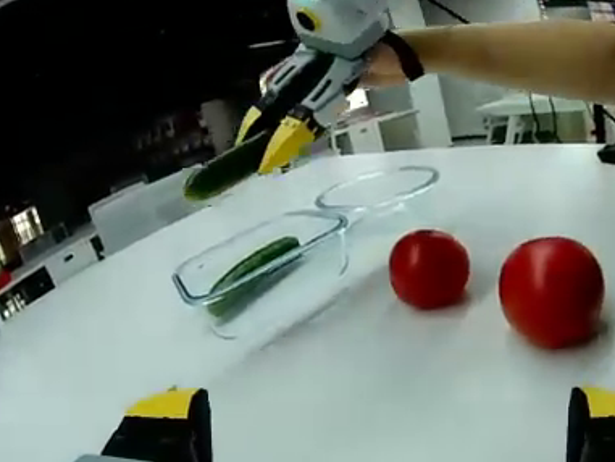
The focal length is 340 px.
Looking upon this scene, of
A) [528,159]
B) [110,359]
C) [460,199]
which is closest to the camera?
[110,359]

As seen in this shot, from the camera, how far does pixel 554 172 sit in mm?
454

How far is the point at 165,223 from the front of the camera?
1.145m

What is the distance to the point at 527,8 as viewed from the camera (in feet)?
9.985

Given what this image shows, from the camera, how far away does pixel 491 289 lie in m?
0.257

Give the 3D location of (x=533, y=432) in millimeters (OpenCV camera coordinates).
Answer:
(111, 109, 127)

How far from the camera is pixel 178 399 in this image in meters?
0.096

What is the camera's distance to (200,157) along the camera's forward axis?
3979 millimetres

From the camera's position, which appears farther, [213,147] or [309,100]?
[213,147]

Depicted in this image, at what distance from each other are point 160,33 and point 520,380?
4.641 meters

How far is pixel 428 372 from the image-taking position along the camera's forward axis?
20.4 centimetres

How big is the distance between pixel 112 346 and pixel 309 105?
39.3cm

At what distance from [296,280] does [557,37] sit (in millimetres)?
388

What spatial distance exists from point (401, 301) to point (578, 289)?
0.540 ft

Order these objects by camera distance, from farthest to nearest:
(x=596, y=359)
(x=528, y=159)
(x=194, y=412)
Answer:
(x=528, y=159) → (x=596, y=359) → (x=194, y=412)

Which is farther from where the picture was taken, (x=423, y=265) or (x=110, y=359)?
(x=110, y=359)

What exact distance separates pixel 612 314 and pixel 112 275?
917 millimetres

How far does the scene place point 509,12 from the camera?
10.690 feet

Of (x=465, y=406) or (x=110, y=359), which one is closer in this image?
(x=465, y=406)

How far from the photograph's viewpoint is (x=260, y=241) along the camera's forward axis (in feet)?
1.429

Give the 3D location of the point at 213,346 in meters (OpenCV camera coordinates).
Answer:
(-0.099, 0.115, 0.326)

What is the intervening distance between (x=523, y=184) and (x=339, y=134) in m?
2.767

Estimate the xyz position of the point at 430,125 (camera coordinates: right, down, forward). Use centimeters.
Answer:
(154.3, -137.9, 406.3)
